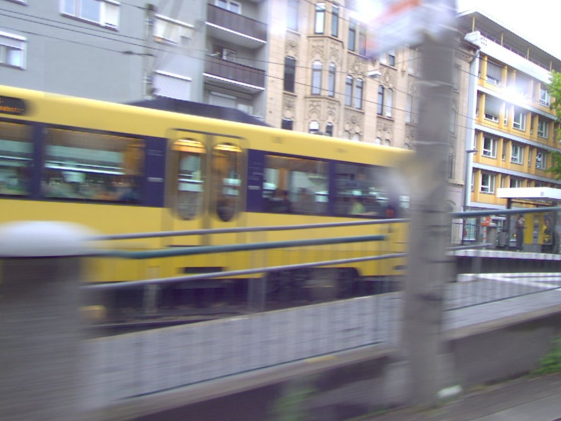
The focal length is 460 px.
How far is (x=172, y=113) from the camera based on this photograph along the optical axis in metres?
8.93

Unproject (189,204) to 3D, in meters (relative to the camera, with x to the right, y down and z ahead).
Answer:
(-1.69, -0.11, 8.73)

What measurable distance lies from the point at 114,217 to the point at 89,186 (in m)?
0.63

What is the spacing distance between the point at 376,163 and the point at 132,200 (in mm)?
5445

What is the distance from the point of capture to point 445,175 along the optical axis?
322 centimetres

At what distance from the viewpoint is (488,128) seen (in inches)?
1618

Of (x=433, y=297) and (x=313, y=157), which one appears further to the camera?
(x=313, y=157)

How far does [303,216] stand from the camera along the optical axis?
9724 mm

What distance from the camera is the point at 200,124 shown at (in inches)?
346

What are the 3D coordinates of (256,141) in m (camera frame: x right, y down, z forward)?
(-0.47, -1.33, 9.26)

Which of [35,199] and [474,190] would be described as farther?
[474,190]

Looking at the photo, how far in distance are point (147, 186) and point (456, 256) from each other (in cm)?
630

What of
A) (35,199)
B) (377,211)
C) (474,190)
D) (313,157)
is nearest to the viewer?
(35,199)

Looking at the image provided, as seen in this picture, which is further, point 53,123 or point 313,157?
point 313,157

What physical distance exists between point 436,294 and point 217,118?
6981mm

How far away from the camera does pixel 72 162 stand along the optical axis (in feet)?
26.1

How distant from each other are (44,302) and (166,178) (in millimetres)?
3045

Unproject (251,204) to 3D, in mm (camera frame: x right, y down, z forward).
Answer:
(-566, -105, 9226)

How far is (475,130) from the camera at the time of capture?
40663 millimetres

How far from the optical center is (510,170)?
143 ft

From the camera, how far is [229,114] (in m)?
9.45

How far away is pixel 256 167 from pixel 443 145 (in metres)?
6.29

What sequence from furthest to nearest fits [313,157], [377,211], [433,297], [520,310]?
[377,211]
[313,157]
[520,310]
[433,297]
